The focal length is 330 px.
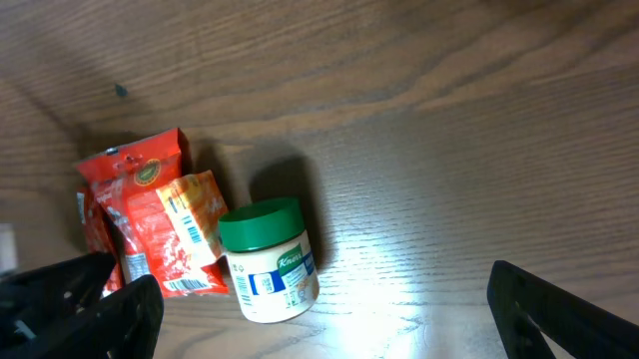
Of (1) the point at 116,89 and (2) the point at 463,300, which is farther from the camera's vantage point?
(1) the point at 116,89

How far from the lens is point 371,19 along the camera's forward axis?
240 mm

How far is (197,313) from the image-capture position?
1.132ft

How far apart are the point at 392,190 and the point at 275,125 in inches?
4.45

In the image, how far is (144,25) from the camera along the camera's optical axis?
29.2 centimetres

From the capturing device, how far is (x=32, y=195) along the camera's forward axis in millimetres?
377

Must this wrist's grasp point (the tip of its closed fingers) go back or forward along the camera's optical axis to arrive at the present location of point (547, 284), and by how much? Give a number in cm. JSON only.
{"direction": "back", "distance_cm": 2.0}

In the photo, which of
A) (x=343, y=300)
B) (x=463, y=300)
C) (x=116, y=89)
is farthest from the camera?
(x=116, y=89)

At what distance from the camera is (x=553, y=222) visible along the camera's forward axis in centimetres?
23.5

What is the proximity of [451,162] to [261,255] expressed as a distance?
158 millimetres

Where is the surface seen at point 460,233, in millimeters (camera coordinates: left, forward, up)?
(-114, 254, -44)

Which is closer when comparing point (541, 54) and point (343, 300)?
point (541, 54)

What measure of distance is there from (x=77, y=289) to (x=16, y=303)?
2.25 inches

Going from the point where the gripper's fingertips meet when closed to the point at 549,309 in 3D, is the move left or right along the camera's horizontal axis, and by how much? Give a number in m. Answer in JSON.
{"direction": "right", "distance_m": 0.051}

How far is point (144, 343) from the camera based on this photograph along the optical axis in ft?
0.28

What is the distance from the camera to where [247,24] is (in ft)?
0.87

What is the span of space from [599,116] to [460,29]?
10.9 centimetres

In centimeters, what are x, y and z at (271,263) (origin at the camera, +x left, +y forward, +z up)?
(3.3, 23.3, -6.2)

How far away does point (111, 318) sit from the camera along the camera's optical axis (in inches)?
2.92

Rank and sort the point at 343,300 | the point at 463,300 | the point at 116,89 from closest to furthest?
the point at 463,300 → the point at 343,300 → the point at 116,89

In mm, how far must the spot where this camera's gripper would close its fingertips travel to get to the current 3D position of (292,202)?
158

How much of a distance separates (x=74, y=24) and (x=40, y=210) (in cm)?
21.9

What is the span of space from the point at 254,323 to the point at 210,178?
15.7 centimetres

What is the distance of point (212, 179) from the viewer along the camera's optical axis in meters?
0.28

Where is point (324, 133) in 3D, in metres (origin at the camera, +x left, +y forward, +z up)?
(-0.007, 0.267, 0.037)

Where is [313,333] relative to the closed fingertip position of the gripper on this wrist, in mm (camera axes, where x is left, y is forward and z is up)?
(3, 216, -115)

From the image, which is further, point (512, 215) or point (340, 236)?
point (340, 236)
